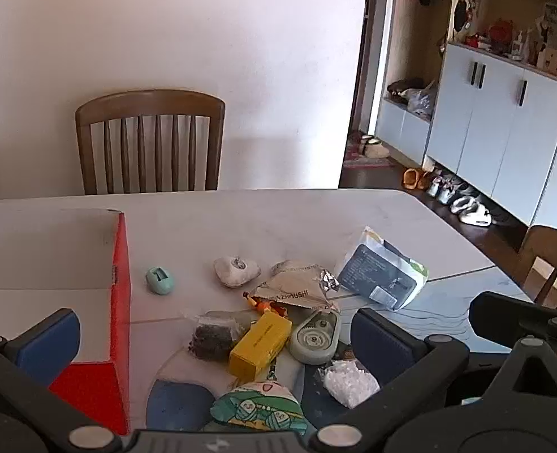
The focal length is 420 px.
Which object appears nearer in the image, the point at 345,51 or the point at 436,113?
the point at 345,51

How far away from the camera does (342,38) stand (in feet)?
4.49

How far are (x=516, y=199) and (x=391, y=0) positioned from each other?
1.70 meters

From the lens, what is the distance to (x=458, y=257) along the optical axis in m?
0.65

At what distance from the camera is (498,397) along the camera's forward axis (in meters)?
0.07

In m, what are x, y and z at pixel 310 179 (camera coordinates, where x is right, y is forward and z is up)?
(0.123, 1.628, 0.178)

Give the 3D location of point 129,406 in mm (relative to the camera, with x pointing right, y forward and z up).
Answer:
(-132, 347, -167)

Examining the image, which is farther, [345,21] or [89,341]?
[345,21]

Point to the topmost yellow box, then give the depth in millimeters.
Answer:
(259, 341), 406 millimeters

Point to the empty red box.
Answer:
(119, 287)

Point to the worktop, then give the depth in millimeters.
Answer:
[277, 213], 691 millimeters

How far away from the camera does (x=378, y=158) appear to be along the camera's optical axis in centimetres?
309.0

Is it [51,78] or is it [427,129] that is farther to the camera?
[427,129]

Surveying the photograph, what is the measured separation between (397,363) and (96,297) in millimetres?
427

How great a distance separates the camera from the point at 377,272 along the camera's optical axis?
1.719ft

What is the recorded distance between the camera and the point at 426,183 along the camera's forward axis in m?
2.73

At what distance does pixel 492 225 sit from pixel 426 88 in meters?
1.09

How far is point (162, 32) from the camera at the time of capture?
114.3 cm

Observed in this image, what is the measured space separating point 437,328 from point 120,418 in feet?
1.25

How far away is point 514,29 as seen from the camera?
2209 mm
